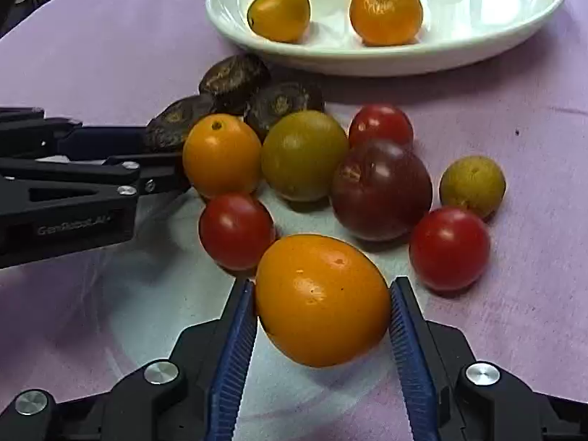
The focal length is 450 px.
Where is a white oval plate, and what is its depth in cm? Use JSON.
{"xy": [484, 6], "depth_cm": 27.7}
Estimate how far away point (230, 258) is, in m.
0.165
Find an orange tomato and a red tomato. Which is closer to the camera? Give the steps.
Orange tomato: at (322, 299), depth ≈ 10.6 cm
Red tomato: at (451, 241), depth ≈ 14.4 cm
Comparison: 10.6 < 14.4
Answer: orange tomato
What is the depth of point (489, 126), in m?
0.211
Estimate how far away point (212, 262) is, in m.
0.182
